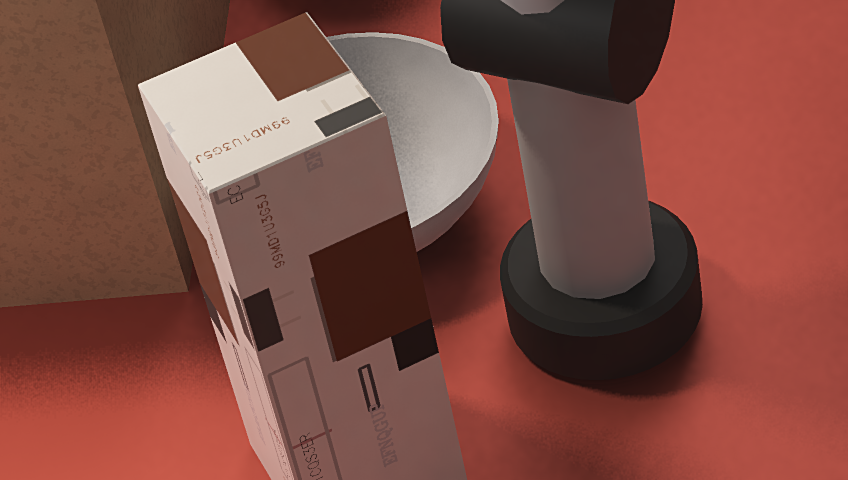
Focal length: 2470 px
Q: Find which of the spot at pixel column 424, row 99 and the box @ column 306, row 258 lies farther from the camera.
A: spot at pixel column 424, row 99
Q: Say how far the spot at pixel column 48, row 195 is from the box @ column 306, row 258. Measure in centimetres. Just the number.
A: 22.1
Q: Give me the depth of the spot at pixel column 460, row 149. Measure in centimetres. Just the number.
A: 113.5
